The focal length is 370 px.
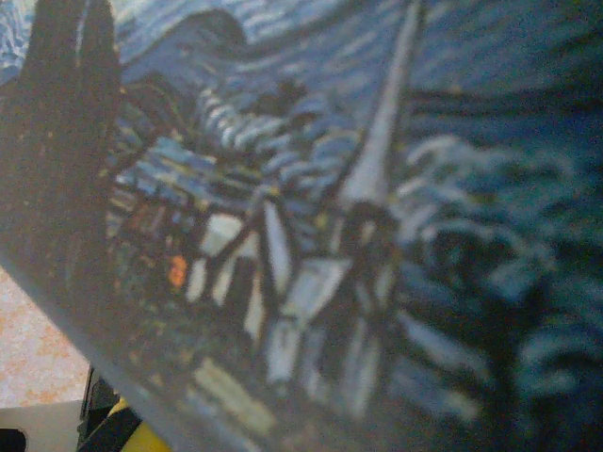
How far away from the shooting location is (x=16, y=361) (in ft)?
1.77

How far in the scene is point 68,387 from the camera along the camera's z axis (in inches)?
23.00

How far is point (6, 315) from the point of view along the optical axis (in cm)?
53.6

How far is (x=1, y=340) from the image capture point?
53.1 cm
